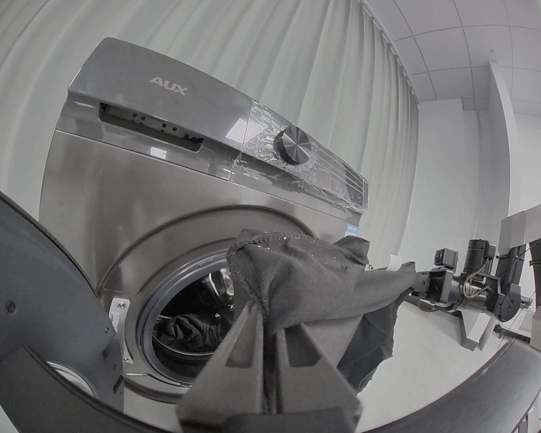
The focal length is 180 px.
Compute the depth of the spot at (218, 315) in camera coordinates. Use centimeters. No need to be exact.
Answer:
60 cm
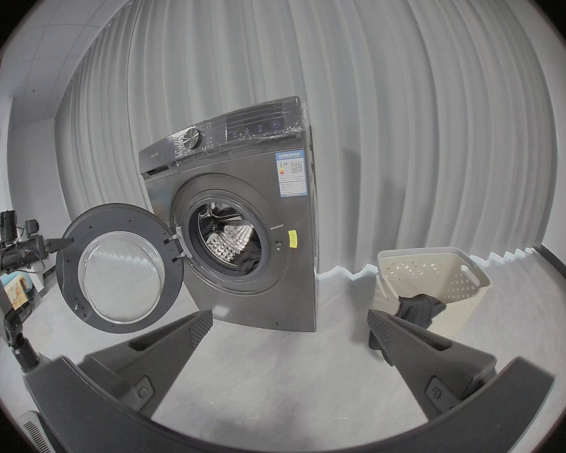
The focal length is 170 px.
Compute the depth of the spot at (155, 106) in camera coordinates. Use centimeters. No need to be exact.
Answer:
74 cm
